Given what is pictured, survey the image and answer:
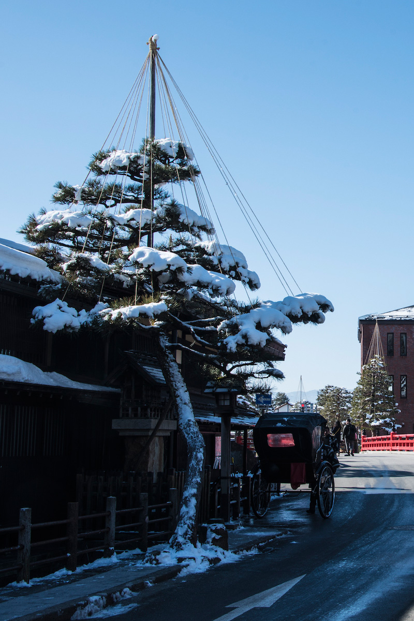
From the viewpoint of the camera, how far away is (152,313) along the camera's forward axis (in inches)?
403

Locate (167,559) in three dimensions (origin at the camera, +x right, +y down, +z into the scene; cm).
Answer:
(-66, 414, 1010)

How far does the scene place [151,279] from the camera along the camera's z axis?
39.0 feet

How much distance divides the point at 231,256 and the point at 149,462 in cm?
550

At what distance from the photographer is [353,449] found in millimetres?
43344

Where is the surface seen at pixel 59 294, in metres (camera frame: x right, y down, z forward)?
(-3.10, -0.33, 12.73)

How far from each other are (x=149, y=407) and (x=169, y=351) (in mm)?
3207

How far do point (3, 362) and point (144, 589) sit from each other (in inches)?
216

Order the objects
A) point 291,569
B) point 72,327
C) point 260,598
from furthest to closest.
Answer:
point 72,327 → point 291,569 → point 260,598

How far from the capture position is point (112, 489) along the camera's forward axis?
1268 cm

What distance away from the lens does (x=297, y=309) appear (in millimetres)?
11719

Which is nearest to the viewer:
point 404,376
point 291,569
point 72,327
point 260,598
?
point 260,598

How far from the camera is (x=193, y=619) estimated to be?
7.14 meters

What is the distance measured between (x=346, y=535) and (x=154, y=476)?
15.0 ft

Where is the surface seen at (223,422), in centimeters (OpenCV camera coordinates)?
(42, 282, 1532)

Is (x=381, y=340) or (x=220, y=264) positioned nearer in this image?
(x=220, y=264)

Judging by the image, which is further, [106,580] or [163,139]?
[163,139]

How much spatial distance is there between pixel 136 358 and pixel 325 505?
20.5ft

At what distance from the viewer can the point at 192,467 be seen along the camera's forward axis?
37.0 feet

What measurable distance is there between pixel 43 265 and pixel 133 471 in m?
5.17

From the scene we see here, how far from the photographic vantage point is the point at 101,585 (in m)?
8.55

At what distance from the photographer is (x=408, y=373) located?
7119 centimetres

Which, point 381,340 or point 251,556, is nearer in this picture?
point 251,556
